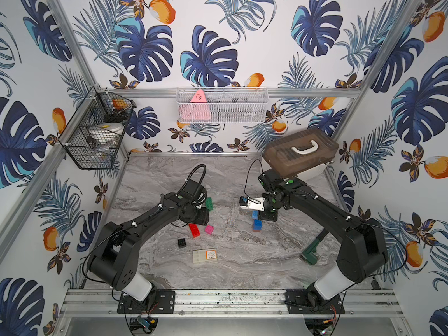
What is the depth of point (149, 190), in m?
1.085
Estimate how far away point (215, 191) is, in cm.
107.7
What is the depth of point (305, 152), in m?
0.953
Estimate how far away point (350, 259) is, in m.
0.460
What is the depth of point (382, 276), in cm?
84.5
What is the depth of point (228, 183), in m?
1.120
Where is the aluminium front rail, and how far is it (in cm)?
(250, 304), 76.7 cm
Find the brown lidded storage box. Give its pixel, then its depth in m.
(289, 155), 0.944 m
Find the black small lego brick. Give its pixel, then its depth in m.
(182, 242), 0.885 m
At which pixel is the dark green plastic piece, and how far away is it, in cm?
(309, 254), 85.7 cm
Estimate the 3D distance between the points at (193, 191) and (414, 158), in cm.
75.2
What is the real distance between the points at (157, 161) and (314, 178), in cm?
88.0
